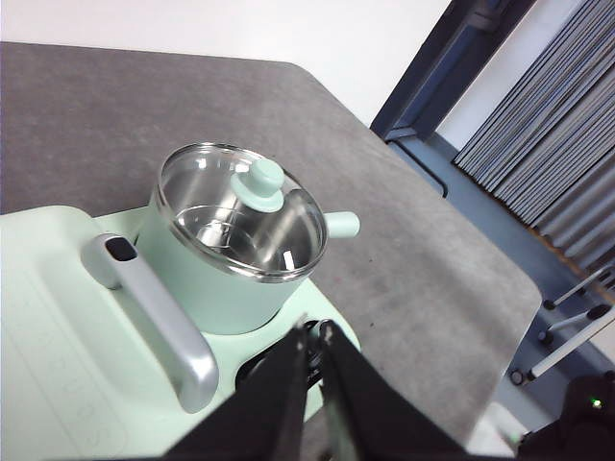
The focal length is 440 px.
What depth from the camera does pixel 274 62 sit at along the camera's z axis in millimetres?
1043

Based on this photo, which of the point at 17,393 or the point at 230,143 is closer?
the point at 17,393

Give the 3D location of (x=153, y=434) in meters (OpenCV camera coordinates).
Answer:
(-0.100, 0.126, 0.271)

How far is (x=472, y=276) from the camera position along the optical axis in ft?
2.62

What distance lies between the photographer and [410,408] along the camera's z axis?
7.9cm

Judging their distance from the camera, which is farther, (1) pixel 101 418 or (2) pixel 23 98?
(2) pixel 23 98

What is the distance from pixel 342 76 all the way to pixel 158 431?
3.895 feet

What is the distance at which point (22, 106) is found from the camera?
1.759ft

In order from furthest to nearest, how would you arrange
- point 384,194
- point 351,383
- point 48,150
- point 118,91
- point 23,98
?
point 384,194
point 118,91
point 23,98
point 48,150
point 351,383

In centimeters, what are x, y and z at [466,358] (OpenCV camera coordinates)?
(21.7, 18.3, 62.7)

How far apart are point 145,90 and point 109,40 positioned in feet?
0.39

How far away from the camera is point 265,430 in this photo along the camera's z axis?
74 mm

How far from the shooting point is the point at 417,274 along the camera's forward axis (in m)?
0.71

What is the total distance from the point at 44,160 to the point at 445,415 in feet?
1.82

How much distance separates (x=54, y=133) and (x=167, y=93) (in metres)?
0.23

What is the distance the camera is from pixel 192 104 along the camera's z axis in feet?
2.40

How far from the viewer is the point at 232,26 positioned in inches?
34.73

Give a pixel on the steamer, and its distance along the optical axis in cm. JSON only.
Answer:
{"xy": [202, 287], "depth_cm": 34.4}
